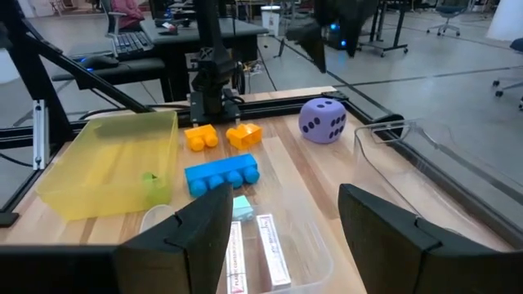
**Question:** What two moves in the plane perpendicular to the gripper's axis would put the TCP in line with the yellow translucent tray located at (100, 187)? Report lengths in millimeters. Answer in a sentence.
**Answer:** The in-plane displacement from the gripper axis to the yellow translucent tray located at (100, 187) amounts to 247 mm to the left and 135 mm down.

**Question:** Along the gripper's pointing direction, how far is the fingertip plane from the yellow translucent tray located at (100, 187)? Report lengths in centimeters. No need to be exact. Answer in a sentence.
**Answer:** Depth-wise, along the approach, the yellow translucent tray located at (100, 187) lies in front of the fingers by 25 cm.

